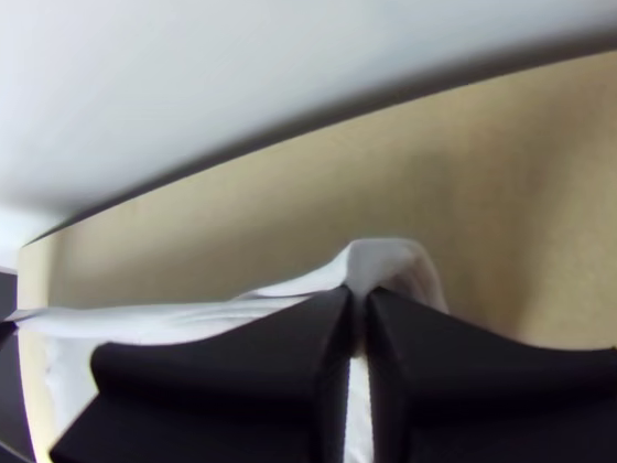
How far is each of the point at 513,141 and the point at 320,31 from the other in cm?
12.2

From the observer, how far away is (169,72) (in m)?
0.22

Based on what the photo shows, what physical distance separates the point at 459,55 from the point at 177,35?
17.3cm

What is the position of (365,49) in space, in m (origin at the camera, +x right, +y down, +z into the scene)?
(0.032, -0.109, 0.207)

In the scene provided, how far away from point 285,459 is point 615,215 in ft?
0.58

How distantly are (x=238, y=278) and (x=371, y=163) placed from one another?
120 mm

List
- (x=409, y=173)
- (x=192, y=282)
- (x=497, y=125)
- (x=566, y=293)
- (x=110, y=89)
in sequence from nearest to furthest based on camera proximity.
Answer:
(x=566, y=293) → (x=497, y=125) → (x=409, y=173) → (x=110, y=89) → (x=192, y=282)

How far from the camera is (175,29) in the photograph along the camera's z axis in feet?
0.59

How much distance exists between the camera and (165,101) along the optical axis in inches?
9.83

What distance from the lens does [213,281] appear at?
27.3 cm

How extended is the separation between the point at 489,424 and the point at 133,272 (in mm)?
356

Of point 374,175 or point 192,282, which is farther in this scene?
point 192,282

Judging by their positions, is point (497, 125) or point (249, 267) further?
point (249, 267)

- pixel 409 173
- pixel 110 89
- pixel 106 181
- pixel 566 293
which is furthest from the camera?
pixel 106 181

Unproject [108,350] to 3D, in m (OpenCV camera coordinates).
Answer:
(-0.027, 0.016, 0.044)

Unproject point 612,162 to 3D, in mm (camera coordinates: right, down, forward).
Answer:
(145, -30, 137)

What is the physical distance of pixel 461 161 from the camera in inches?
7.21

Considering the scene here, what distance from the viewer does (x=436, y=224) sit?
0.612 ft

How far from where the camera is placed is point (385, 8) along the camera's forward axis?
0.17 meters

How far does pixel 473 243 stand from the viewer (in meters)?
0.17

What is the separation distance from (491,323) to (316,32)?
0.18 m

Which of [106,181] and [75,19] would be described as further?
[106,181]

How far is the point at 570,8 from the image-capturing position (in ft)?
0.50
